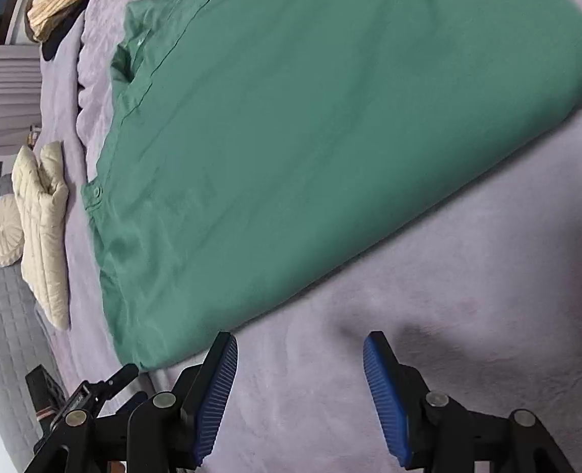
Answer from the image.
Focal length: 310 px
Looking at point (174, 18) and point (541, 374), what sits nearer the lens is point (541, 374).
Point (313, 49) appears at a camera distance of 6 inches.
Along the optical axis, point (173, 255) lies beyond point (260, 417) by 2 inches.
